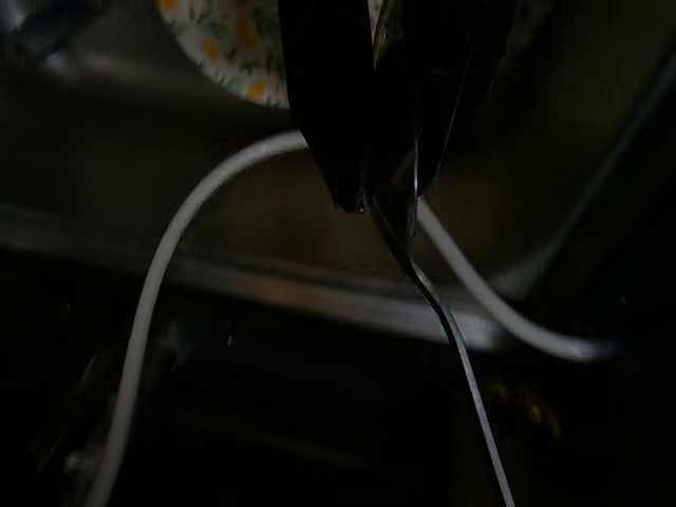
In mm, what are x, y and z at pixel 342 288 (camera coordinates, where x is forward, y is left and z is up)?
(274, -4, -19)

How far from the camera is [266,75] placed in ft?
1.119

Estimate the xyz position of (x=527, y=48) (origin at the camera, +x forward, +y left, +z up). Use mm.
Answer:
(284, -131, 144)

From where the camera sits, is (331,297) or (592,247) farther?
(331,297)

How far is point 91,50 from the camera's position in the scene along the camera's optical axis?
1.206 feet

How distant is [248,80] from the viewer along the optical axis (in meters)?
0.349

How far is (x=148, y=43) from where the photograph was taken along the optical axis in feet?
1.166

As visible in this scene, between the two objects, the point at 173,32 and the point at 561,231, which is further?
the point at 173,32

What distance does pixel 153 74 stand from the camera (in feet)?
1.198

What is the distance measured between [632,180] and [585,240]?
0.115 ft

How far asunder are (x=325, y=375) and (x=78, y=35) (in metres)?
0.360

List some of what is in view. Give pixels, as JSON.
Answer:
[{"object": "thin metal handle", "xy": [455, 338]}]

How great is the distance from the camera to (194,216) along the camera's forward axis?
30.2 centimetres

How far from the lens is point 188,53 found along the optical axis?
35.2 cm

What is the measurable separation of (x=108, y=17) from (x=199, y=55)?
84 millimetres

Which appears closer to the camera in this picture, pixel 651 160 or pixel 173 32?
pixel 651 160

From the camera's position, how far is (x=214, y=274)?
285mm

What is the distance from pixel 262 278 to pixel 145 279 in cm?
8.3
